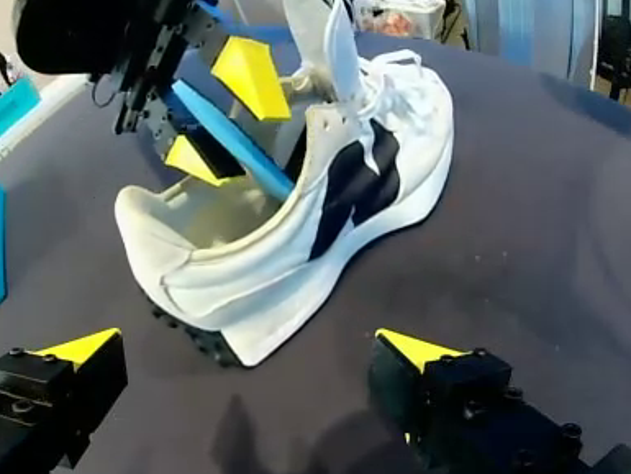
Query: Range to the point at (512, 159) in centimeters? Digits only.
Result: 26.1
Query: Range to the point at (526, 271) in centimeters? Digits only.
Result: 20.3
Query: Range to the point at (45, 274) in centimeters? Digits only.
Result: 30.6
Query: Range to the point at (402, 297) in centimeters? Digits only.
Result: 21.7
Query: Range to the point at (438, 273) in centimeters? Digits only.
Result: 22.1
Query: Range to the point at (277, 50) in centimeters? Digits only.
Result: 50.6
